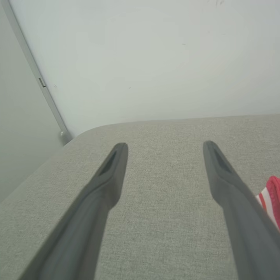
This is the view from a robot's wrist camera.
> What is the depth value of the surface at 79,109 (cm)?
~84.8 centimeters
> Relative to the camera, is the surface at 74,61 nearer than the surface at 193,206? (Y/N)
N
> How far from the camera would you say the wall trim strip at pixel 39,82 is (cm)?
~80.8 centimeters
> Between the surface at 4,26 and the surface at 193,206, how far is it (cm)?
~82.5 centimeters
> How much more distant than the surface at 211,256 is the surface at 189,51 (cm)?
~37.7 centimeters
